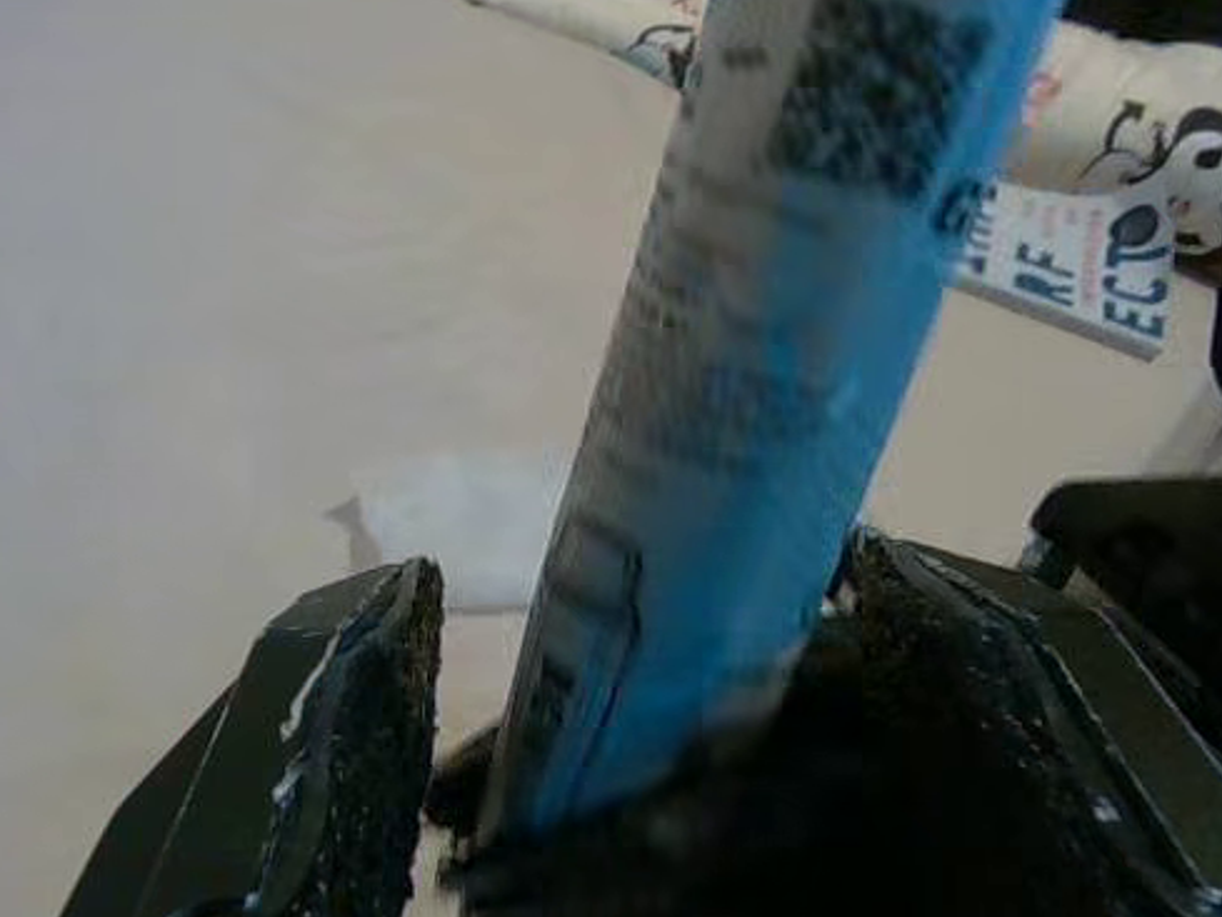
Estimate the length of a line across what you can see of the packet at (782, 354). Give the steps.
Real size ≈ 2.2 cm
Opposite edges: (625, 291), (901, 403)
Apparent size = sqrt((901 - 625)^2 + (403 - 291)^2) = 298 px
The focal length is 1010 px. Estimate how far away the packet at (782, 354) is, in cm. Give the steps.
Distance from the camera = focal length * real size / apparent size = 1010 * 2.2 / 298 = 7.5 cm
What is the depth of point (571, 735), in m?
0.092
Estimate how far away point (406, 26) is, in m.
0.818
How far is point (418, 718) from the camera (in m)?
0.093
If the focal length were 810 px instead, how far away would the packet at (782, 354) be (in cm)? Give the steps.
Distance from the camera = focal length * real size / apparent size = 810 * 2.2 / 298 = 6.0 cm
